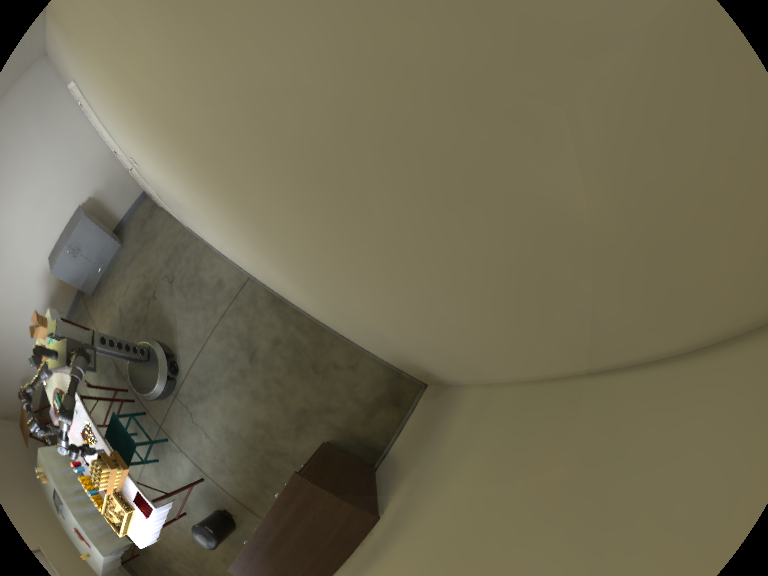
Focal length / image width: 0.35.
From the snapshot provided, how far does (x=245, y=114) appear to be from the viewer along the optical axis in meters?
0.30

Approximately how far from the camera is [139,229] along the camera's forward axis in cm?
230.0

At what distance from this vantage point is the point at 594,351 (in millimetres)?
331

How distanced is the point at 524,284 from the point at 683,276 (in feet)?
0.68

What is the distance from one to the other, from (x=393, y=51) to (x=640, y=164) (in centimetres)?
20.4

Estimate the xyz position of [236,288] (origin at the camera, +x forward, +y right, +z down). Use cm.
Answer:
(211.9, -131.7, 0.4)

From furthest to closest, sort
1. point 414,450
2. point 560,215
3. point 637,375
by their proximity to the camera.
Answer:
point 414,450
point 637,375
point 560,215

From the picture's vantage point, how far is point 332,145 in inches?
11.20

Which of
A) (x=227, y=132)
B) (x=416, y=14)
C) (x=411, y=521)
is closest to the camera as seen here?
(x=416, y=14)

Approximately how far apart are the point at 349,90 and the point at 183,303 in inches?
104.23

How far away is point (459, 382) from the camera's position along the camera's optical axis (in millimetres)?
1129

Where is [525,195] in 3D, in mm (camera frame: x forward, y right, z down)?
(207, 128, -84)

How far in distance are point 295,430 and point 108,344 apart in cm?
160.0

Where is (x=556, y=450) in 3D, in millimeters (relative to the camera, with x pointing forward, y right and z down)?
(357, 323, 305)

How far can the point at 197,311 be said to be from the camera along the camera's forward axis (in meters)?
2.02

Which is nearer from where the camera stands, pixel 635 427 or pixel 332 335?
pixel 635 427

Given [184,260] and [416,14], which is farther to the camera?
[184,260]

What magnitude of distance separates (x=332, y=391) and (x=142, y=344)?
178.3 cm

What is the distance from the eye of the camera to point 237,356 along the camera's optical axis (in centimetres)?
191.4

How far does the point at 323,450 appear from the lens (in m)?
1.48

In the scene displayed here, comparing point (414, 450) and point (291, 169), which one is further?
point (414, 450)

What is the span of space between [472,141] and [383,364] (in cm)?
192.1

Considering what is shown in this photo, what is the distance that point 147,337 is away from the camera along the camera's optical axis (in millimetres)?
1876
